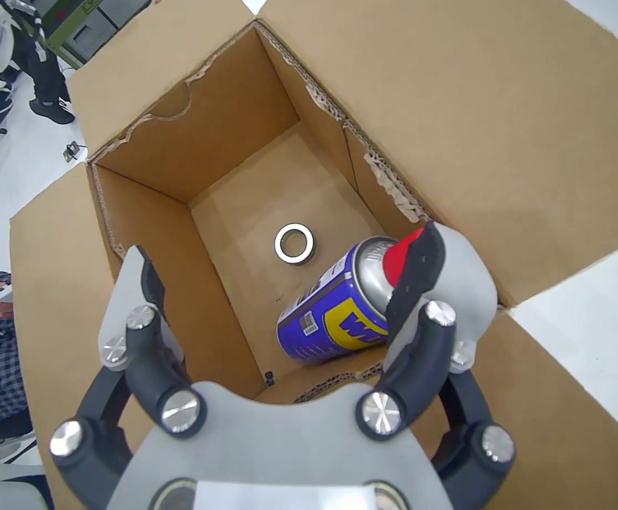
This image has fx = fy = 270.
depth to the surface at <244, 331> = 34.9cm
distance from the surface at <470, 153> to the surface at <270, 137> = 28.7cm
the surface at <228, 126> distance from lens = 31.4cm
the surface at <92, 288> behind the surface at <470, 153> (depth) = 6.8cm
